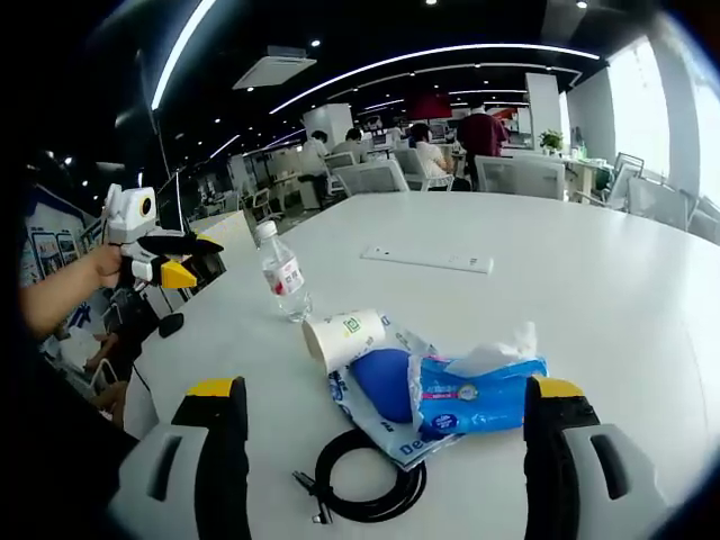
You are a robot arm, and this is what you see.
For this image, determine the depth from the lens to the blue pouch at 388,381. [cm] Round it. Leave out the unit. 25
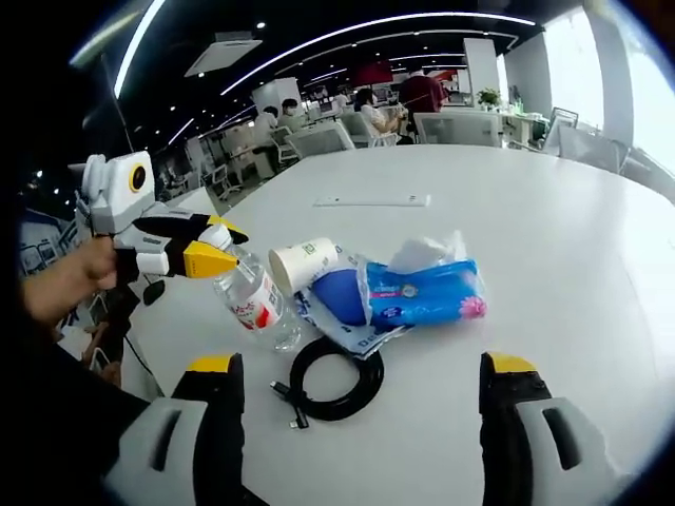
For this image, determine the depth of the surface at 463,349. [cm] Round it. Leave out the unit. 22
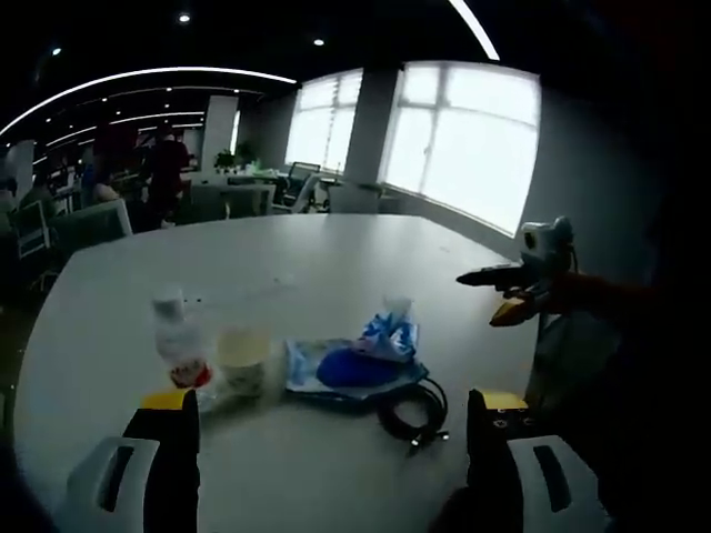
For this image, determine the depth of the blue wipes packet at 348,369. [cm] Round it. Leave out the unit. 33
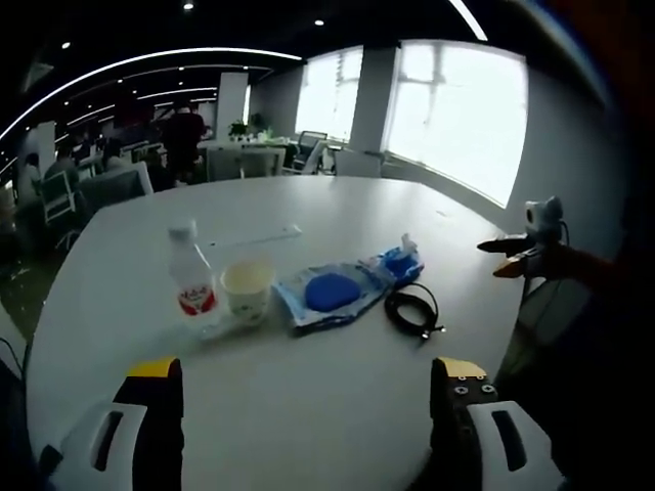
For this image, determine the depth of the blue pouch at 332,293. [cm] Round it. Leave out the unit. 36
